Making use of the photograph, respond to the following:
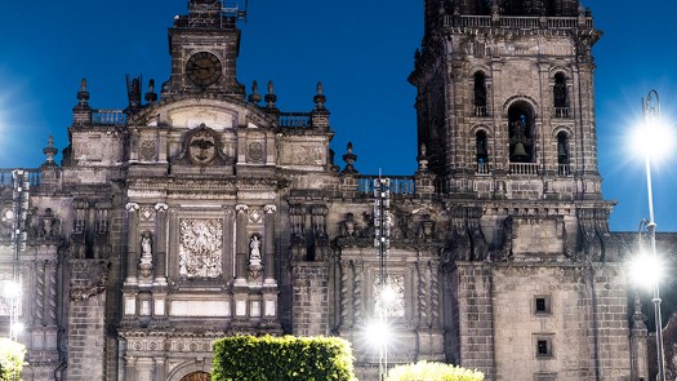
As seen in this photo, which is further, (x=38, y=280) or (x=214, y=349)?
(x=38, y=280)

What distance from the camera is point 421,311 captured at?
64.4 m

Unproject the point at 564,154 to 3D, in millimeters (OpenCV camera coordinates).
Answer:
(11282, -1806, 67830)

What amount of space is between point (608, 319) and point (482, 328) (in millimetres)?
6017

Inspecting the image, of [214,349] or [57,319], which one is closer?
[214,349]

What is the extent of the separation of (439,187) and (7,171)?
20.8 metres

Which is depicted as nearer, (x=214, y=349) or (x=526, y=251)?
(x=214, y=349)

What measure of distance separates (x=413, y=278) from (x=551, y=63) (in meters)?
12.9

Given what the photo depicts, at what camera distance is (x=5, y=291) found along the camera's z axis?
209ft

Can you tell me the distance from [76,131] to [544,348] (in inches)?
968

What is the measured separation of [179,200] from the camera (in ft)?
210

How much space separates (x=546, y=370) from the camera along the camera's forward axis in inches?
2515

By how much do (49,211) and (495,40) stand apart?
23.3m

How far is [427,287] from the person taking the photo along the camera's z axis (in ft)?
212

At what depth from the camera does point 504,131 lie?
66875 millimetres

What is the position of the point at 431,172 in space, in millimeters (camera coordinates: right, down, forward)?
(4647, -907, 68032)

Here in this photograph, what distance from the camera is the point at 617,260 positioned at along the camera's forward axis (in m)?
64.8

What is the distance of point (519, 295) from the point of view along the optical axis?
64426 millimetres

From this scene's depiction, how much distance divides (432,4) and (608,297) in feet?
63.9

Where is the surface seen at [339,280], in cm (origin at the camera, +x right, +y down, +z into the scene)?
(7, 425, 6450)

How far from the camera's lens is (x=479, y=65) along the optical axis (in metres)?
67.5
